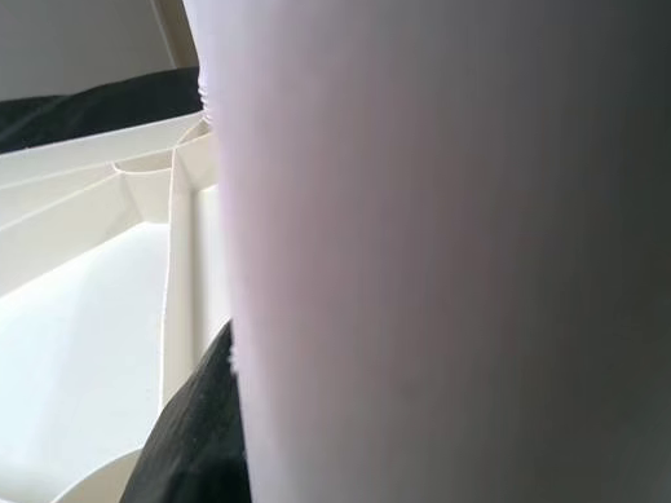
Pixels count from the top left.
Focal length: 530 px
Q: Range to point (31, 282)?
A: Around 34.8 cm.
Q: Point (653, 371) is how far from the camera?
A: Around 6.2 cm.
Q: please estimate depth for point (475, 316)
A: Around 6.3 cm.
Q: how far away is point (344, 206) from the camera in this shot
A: Around 6.5 cm.
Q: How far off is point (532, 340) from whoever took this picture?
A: Around 6.1 cm.
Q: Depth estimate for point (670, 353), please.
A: Around 6.2 cm.
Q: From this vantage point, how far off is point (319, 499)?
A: Around 7.1 cm.
